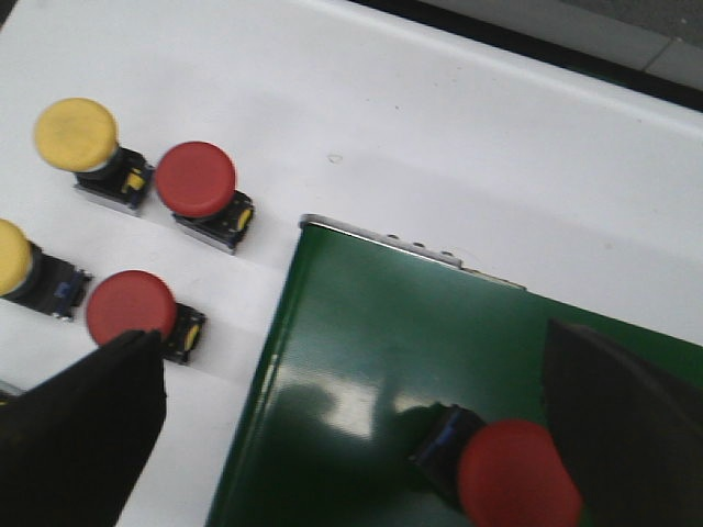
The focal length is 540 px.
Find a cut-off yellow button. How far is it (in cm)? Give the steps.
Pixel: (12, 258)
Endpoints: (17, 226), (17, 289)
Apparent size = 289 - 226 = 63 px
True size ≈ 2.8 cm
Depth = focal length · true size / apparent size = 540 · 2.8 / 63 = 24.0 cm
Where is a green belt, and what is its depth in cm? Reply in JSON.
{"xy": [363, 363], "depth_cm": 24.3}
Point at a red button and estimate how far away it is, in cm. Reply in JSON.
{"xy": [516, 475], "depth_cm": 17.6}
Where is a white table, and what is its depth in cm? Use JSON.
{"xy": [439, 122], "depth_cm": 35.7}
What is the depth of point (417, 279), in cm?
25.4
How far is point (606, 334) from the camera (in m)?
0.25
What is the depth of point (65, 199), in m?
0.32
